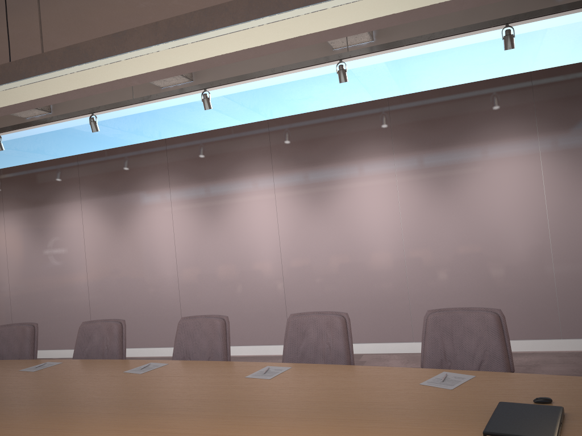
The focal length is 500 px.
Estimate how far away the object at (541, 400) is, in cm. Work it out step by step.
Endpoints: (533, 400), (552, 400)
Actual span ≈ 7.7 cm
Apparent span = 552 − 533 = 19 px
Depth = focal length × actual span / apparent span = 500 × 7.7 / 19 = 202.6 cm
